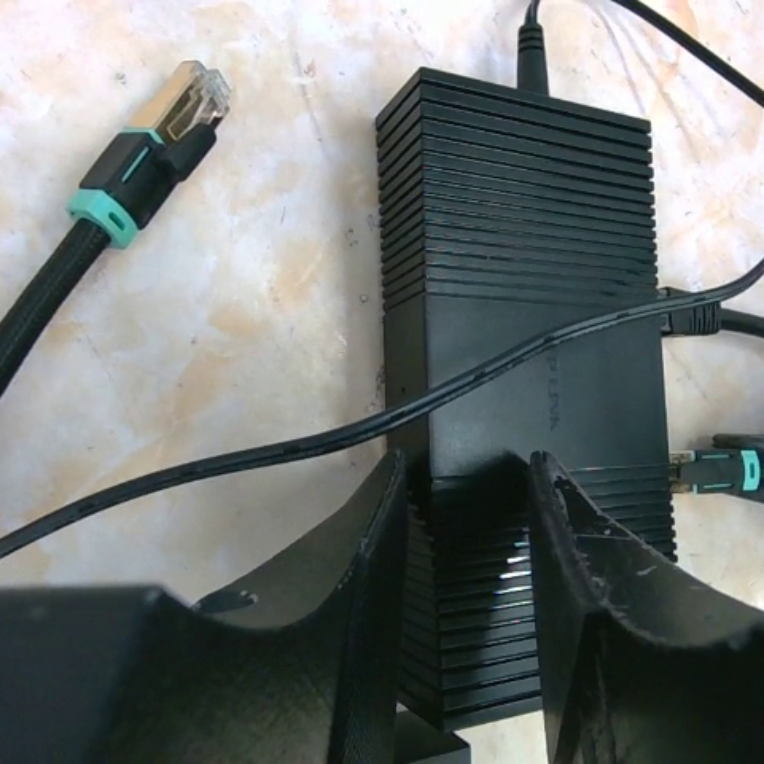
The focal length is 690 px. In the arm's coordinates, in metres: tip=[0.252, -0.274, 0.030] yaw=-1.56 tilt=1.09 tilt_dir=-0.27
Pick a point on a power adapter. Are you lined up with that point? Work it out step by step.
Power adapter: pixel (514, 171)
Spot straight below the gripper: (472, 471)
Offset right in the image ≈ 0.008 m
Offset up in the image ≈ 0.068 m
Image right, in the arm's axes = (cos(yaw), sin(yaw)) = (cos(-1.56), sin(-1.56)) = (0.011, -1.000)
Image up, in the arm's axes = (-sin(yaw), cos(yaw)) = (1.000, 0.011)
Move = offset right × image right + offset up × image up = 0.008 × (0.011, -1.000) + 0.068 × (1.000, 0.011) = (0.068, -0.007) m
Goal = tip + move = (0.252, -0.274) + (0.068, -0.007) = (0.320, -0.281) m
Length of the move = √(0.068² + (-0.007)²) = 0.068 m
Lined up (within 0.02 m)? 0.068 ≥ 0.02, so no
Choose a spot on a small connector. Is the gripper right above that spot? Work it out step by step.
Small connector: pixel (159, 147)
Spot straight below the gripper: (472, 471)
Offset right in the image ≈ -0.066 m
Offset up in the image ≈ 0.062 m
Image right, in the arm's axes = (cos(yaw), sin(yaw)) = (cos(-1.56), sin(-1.56)) = (0.011, -1.000)
Image up, in the arm's axes = (-sin(yaw), cos(yaw)) = (1.000, 0.011)
Move = offset right × image right + offset up × image up = -0.066 × (0.011, -1.000) + 0.062 × (1.000, 0.011) = (0.061, 0.067) m
Goal = tip + move = (0.252, -0.274) + (0.061, 0.067) = (0.313, -0.207) m
Length of the move = √(0.061² + 0.067²) = 0.091 m
Lined up (within 0.02 m)? 0.091 ≥ 0.02, so no
